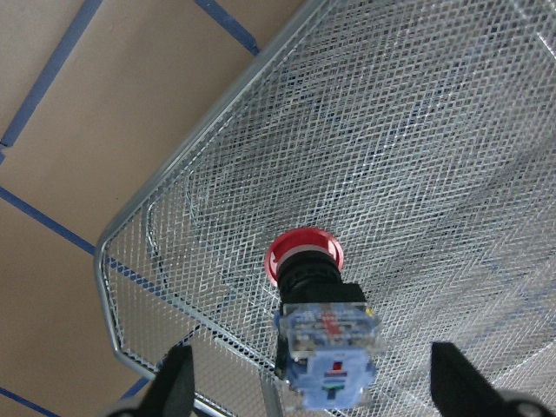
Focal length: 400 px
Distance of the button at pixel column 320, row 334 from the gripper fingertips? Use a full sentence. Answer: The gap between the jaw tips and the button at pixel column 320, row 334 is about 0.4 in.
